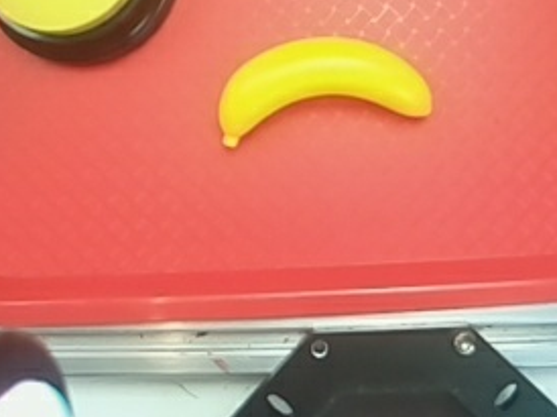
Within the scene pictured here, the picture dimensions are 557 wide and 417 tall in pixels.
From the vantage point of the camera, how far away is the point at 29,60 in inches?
12.06

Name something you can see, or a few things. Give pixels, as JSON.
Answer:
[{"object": "small glossy yellow toy banana", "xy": [326, 86]}]

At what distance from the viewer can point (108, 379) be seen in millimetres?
307

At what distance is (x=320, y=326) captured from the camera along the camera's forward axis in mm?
291

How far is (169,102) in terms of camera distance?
0.303m

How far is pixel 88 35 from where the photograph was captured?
28.5cm

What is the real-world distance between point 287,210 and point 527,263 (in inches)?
4.23

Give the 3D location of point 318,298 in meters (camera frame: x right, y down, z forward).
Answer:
(0.016, 0.038, 0.288)

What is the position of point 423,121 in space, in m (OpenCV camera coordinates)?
(0.064, -0.038, 0.294)

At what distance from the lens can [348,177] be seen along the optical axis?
0.975ft

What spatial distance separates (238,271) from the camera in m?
0.302

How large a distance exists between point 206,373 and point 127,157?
0.332 ft

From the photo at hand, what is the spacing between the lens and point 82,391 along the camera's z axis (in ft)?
1.012

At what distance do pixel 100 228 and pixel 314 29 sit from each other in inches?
5.13

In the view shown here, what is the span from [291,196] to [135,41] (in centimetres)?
9.7
